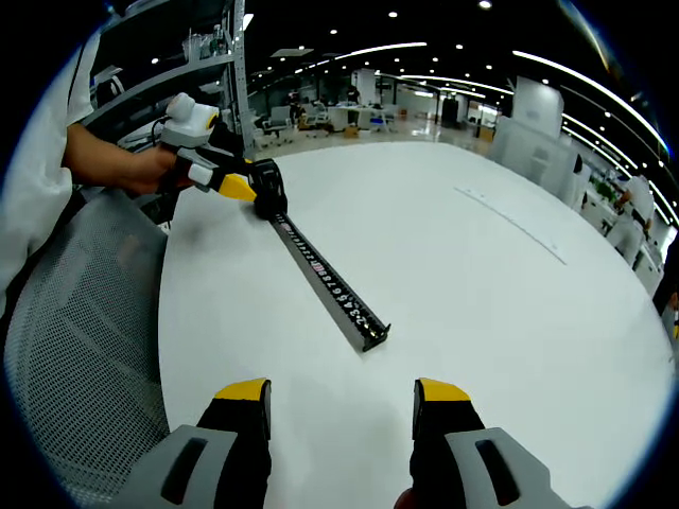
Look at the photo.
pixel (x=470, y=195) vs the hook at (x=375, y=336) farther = pixel (x=470, y=195)
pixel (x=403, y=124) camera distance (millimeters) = 4500
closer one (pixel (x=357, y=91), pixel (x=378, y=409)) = pixel (x=378, y=409)
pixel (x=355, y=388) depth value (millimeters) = 148
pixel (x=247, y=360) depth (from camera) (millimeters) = 161
